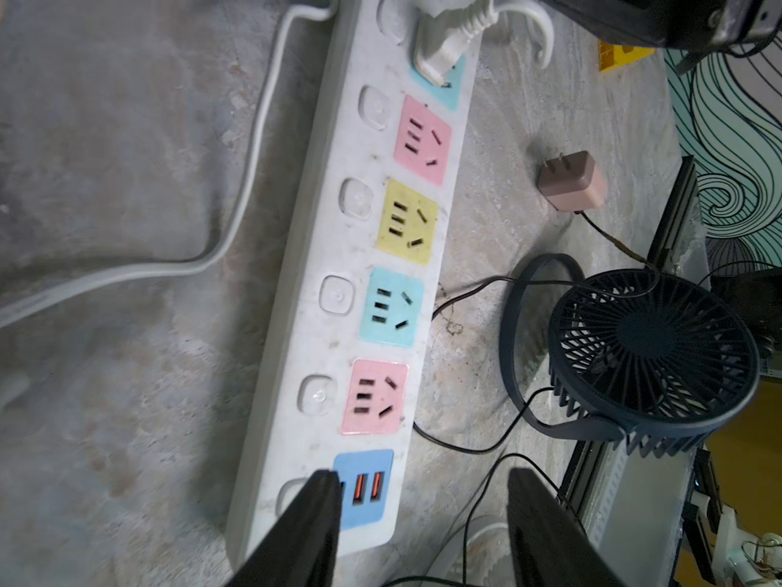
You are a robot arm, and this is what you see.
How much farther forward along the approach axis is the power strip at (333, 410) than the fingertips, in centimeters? 4.8 centimeters
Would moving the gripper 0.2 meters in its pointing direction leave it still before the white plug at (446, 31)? no
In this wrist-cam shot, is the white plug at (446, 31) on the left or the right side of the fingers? right
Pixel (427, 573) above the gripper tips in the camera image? no
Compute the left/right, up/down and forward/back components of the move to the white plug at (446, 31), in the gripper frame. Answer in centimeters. 1.1 centimeters right; 12.3 centimeters up; 12.8 centimeters forward
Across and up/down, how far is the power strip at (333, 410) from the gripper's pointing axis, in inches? 1.6 inches left; 0.8 inches down
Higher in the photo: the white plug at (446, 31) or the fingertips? the white plug at (446, 31)
